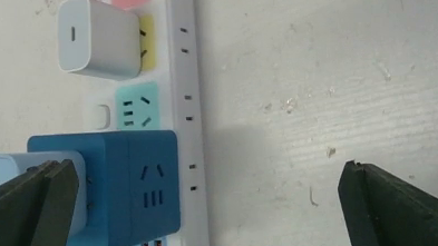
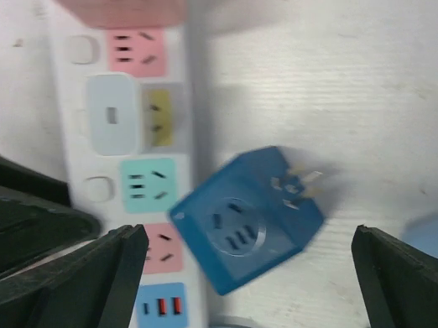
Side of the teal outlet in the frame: left.
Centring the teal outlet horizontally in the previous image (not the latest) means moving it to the right.
